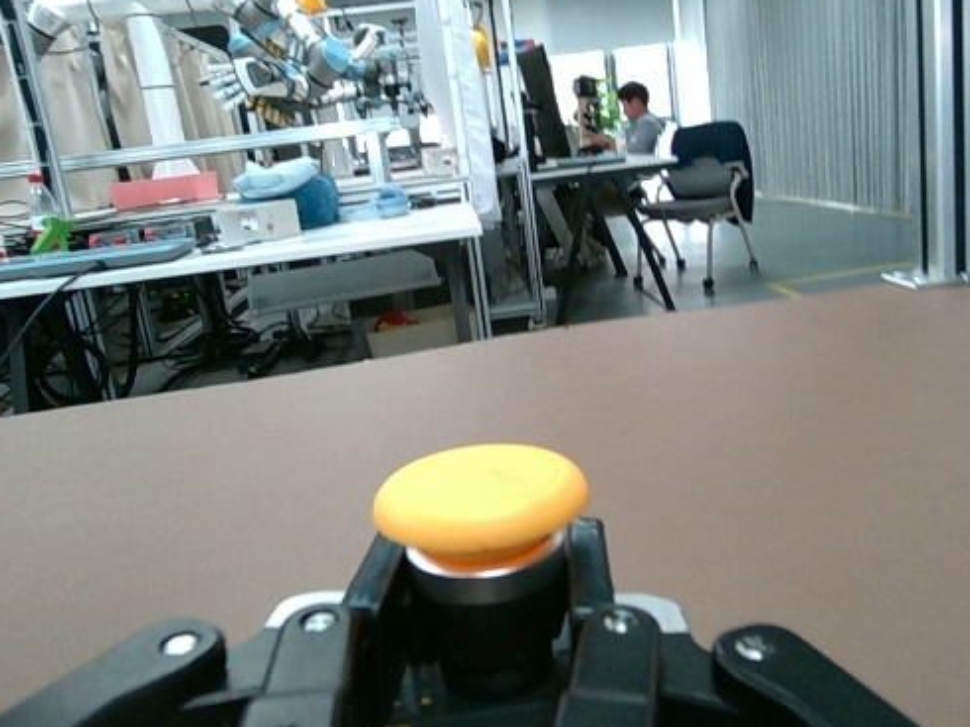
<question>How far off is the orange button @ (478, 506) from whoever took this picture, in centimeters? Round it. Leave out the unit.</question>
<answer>12</answer>
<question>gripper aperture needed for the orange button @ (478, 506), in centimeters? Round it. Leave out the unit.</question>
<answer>3</answer>
